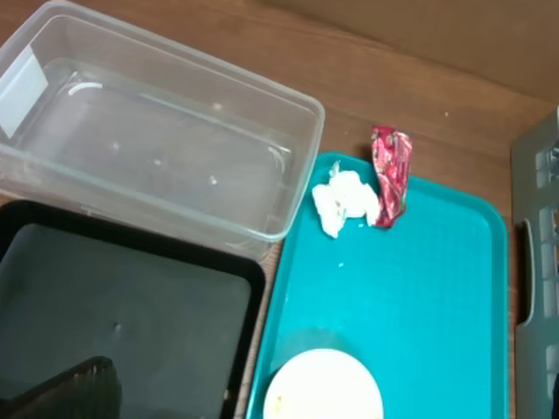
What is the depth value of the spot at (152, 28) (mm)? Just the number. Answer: 649
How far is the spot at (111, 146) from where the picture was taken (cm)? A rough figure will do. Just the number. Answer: 56
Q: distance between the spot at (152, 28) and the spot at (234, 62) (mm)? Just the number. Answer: 117
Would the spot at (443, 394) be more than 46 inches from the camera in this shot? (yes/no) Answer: no
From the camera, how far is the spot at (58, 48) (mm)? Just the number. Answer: 542
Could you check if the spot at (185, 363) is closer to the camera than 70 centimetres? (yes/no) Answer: yes
